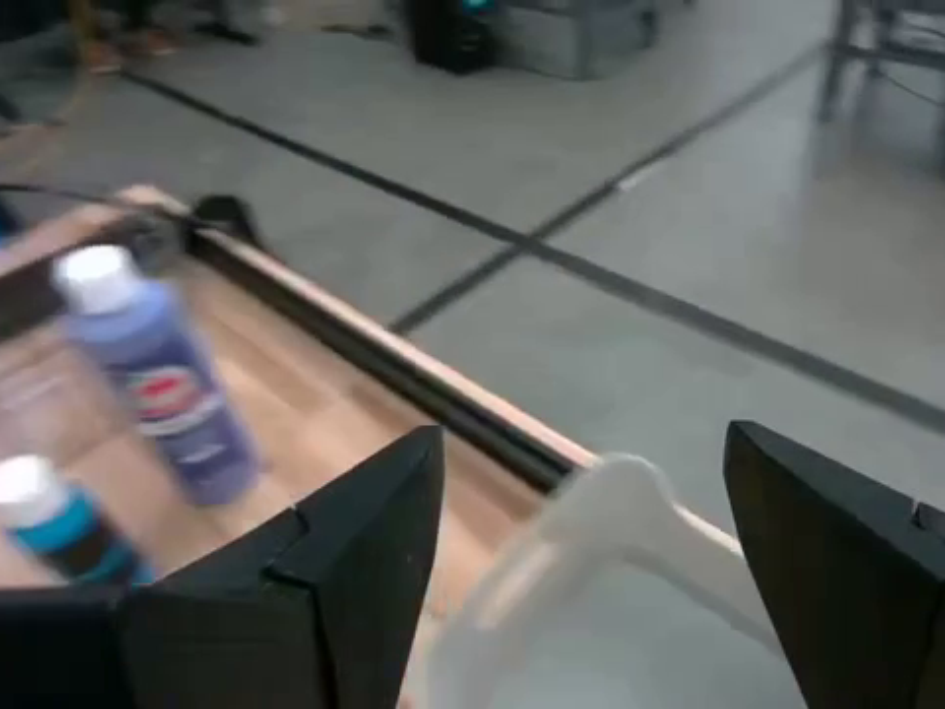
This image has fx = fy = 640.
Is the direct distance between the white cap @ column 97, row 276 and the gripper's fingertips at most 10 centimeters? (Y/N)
N.
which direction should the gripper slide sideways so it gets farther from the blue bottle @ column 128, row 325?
Right.
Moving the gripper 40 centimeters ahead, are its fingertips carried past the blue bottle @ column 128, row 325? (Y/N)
Y.
